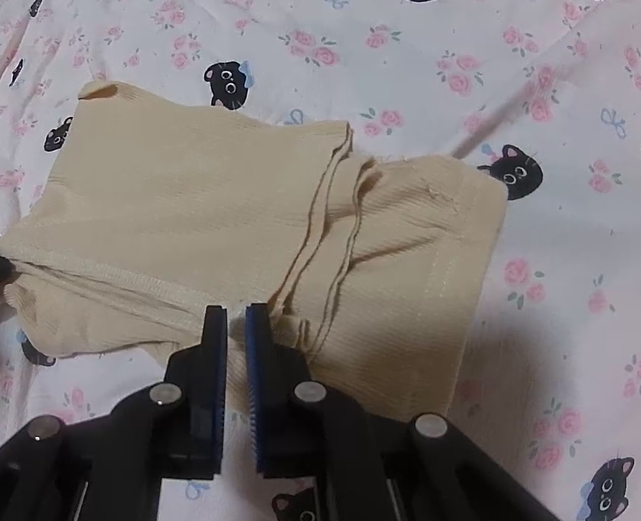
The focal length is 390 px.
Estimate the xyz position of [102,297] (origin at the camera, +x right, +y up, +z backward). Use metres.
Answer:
(-0.099, -0.020, -0.161)

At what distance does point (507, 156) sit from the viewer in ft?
0.529

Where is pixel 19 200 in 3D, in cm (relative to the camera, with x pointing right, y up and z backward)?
(-21.2, 3.8, -21.7)

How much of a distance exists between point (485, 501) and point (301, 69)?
0.647ft

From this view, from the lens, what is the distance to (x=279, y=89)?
189 mm

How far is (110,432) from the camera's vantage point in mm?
63

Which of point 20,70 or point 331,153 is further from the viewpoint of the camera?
point 20,70

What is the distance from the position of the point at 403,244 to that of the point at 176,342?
0.098m

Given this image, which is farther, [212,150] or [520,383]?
[212,150]

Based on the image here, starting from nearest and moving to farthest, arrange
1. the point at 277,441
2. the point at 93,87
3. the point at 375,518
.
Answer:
1. the point at 375,518
2. the point at 277,441
3. the point at 93,87

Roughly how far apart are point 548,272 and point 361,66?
13.7 centimetres

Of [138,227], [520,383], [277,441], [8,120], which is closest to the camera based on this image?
[277,441]

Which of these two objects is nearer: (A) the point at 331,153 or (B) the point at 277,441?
(B) the point at 277,441

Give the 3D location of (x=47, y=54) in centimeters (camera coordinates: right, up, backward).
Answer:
(-25.6, 19.8, -27.1)

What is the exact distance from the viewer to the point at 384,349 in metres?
0.136

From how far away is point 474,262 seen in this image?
139mm

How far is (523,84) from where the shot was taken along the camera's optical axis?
154 millimetres

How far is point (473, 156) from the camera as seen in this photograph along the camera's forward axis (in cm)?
16.5

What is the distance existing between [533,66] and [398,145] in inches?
3.25

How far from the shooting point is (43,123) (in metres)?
0.238

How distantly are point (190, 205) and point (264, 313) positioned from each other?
0.251 ft

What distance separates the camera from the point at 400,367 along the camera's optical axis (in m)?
0.134

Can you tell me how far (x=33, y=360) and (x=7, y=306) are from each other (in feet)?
0.148
